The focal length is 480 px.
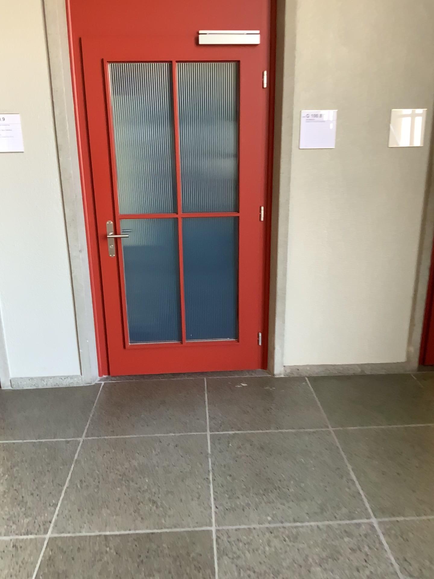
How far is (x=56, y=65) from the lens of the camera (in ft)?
8.79

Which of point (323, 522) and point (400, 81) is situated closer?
point (323, 522)

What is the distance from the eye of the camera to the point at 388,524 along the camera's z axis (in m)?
2.02

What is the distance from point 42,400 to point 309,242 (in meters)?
1.96

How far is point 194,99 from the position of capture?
2869 millimetres

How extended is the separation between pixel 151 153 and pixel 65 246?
0.78 metres

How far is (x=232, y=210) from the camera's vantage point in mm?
3062

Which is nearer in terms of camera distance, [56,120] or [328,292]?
[56,120]

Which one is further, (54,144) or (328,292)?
(328,292)

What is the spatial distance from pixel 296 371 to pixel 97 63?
90.7 inches

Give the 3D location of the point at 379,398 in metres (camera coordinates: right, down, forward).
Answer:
(1.02, 0.71, 2.99)

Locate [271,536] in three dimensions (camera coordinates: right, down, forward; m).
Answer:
(0.23, 1.04, 1.98)

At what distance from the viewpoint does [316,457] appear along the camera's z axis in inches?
96.6

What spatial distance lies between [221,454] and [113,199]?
1647 millimetres

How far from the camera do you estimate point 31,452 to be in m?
2.50

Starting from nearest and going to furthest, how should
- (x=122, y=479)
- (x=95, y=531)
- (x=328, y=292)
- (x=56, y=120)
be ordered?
(x=95, y=531) → (x=122, y=479) → (x=56, y=120) → (x=328, y=292)

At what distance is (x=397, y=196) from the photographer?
9.88ft

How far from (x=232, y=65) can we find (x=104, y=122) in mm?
829

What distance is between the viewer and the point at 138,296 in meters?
3.15

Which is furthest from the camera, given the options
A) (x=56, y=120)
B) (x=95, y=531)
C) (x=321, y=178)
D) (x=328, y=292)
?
(x=328, y=292)

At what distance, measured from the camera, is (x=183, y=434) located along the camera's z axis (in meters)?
2.65

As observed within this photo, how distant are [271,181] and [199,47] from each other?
0.87m

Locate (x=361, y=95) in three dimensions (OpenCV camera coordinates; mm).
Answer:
(853, -1101, 2816)
